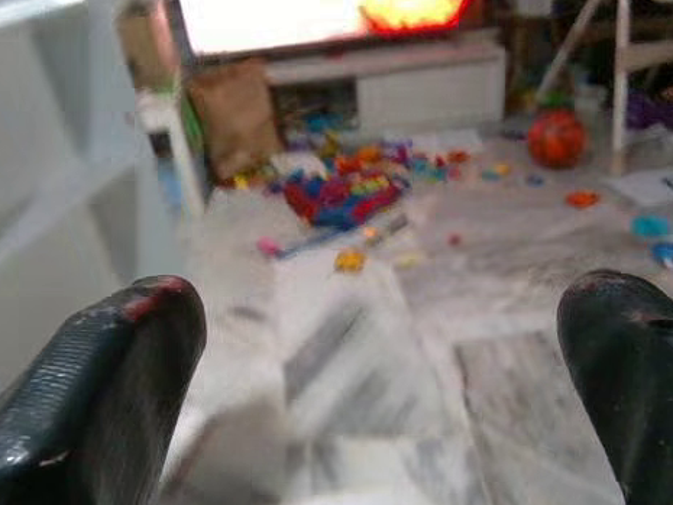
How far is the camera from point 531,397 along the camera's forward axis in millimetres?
1112

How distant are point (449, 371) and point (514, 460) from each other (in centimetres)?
23.7

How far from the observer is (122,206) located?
800 millimetres

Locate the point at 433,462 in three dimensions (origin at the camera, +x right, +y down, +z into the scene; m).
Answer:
(0.170, 0.367, 1.011)

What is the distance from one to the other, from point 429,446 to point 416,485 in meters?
0.085

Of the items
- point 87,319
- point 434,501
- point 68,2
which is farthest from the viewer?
point 434,501

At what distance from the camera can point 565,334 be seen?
10.3cm

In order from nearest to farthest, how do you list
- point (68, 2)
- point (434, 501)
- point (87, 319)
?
point (87, 319)
point (68, 2)
point (434, 501)

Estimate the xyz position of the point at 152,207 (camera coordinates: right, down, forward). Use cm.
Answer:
(-25.2, -6.1, 81.4)

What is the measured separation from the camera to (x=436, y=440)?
1.048 m

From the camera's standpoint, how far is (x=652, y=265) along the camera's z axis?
1.426 metres

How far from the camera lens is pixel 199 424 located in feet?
3.717

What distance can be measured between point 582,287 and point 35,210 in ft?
2.256

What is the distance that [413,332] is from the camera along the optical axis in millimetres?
1297

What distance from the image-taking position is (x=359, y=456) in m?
1.037

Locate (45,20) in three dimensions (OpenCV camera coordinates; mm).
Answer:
(-322, -257, 664)

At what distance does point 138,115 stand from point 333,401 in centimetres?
66.5

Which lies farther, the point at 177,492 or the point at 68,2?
the point at 177,492

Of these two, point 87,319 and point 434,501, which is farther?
point 434,501

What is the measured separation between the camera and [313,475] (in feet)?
3.317

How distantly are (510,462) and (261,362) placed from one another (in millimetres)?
547

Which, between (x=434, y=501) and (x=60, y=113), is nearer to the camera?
(x=60, y=113)

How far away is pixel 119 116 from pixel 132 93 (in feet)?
0.111
